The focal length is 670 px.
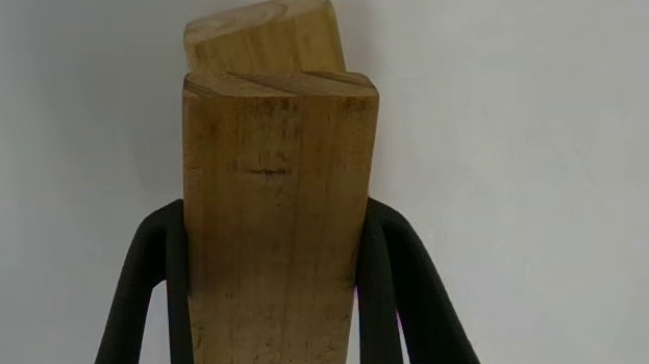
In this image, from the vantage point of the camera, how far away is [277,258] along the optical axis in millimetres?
130

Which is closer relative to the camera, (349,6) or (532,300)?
(349,6)

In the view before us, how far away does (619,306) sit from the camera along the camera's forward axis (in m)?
0.246

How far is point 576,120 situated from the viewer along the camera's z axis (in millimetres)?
222

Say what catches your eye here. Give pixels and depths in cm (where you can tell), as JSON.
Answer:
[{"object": "arched block", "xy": [263, 30]}, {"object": "rectangular slab", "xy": [276, 239], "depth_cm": 12.8}]

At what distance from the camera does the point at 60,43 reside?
184mm

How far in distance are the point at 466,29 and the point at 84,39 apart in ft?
0.355

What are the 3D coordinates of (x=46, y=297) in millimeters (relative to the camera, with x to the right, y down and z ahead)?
(-90, 37, 204)

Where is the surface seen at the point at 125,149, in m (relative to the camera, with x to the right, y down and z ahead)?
(-0.060, -0.010, 0.196)

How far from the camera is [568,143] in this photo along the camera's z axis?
0.735 feet

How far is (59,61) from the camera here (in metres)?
0.185

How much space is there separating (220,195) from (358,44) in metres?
0.092

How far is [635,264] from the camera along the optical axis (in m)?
0.242

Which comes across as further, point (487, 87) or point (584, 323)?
point (584, 323)

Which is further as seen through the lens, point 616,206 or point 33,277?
point 616,206

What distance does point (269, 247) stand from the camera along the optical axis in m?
0.128

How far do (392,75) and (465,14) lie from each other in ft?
0.084
